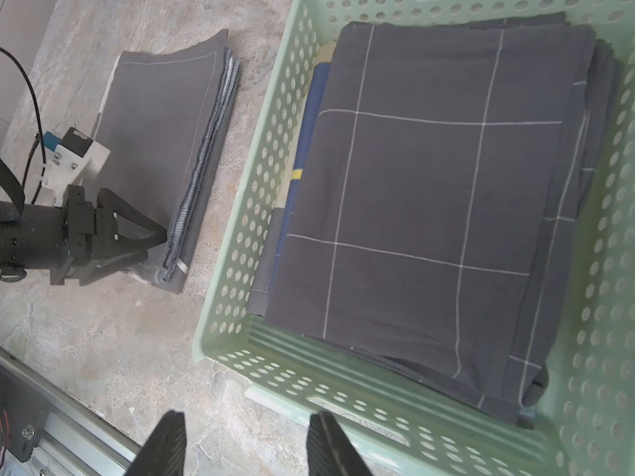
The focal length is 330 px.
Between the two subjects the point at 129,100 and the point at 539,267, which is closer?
the point at 539,267

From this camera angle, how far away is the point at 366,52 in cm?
28.3

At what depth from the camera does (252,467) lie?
298 mm

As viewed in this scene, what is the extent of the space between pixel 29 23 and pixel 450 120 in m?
0.815

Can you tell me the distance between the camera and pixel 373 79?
280 millimetres

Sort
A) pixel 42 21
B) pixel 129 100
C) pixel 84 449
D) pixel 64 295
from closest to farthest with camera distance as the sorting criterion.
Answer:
pixel 84 449 < pixel 64 295 < pixel 129 100 < pixel 42 21

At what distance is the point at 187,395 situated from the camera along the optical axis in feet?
1.064

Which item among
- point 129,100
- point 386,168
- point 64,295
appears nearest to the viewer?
point 386,168

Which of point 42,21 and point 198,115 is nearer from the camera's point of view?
point 198,115

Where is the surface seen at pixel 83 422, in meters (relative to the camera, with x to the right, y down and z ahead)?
(-0.277, 0.205, 0.341)

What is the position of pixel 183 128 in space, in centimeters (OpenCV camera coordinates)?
(-17.4, -13.2, 39.4)

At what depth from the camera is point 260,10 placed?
0.414 m

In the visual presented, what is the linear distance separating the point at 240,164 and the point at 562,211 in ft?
0.912

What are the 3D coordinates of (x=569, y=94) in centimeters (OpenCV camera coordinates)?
(16.2, -9.0, 25.8)

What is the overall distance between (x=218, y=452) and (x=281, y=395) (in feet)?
0.448

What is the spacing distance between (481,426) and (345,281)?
0.458 ft

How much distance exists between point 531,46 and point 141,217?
35.8 centimetres

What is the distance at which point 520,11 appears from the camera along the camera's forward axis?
0.290m

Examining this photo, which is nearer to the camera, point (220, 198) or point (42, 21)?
point (220, 198)

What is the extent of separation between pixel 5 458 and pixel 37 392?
0.088 meters

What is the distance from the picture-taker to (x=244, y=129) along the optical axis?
37.9 cm

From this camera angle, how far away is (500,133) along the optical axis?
0.264 metres

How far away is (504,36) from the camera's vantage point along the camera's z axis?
10.70 inches
